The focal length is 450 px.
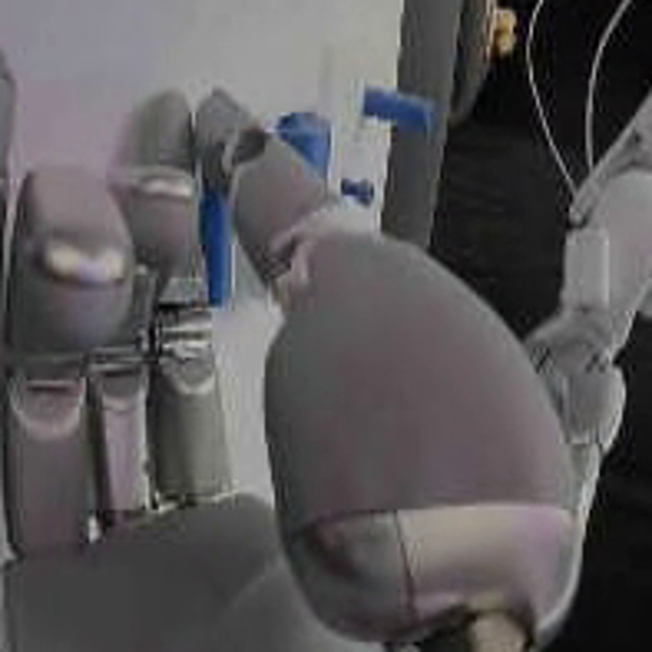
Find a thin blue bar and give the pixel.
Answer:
(213,246)

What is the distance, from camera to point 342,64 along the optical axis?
248 mm

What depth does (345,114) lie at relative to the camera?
0.886 feet

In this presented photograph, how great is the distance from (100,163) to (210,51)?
57mm

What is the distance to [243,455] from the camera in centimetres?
26.5

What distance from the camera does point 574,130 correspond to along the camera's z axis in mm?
2713

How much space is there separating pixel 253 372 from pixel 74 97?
164 mm

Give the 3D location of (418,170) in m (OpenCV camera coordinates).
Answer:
(0.124, -0.158, 0.568)

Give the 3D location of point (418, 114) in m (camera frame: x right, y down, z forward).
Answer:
(0.061, -0.103, 0.265)

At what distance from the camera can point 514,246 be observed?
187.7cm

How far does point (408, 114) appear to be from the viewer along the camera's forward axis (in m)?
0.268

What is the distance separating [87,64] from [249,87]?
0.267ft

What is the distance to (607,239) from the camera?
331mm

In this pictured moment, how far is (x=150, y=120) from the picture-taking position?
126mm

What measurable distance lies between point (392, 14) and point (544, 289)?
157.1 centimetres

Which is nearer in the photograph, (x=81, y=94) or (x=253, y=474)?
(x=81, y=94)
